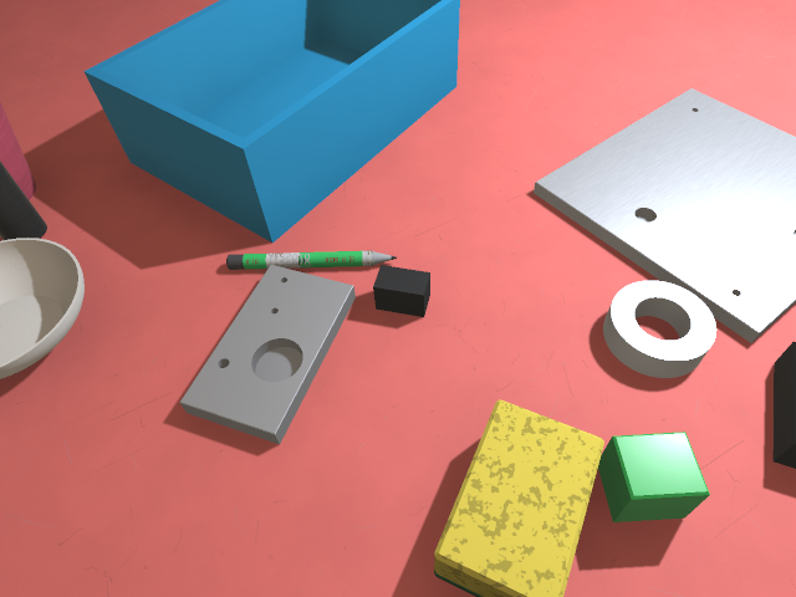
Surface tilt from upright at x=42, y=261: 38°
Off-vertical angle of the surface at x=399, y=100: 0°
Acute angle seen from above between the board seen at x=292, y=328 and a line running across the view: 70°
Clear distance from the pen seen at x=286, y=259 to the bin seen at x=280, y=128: 1.7 cm
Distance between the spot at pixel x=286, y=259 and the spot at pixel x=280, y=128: 8.7 cm
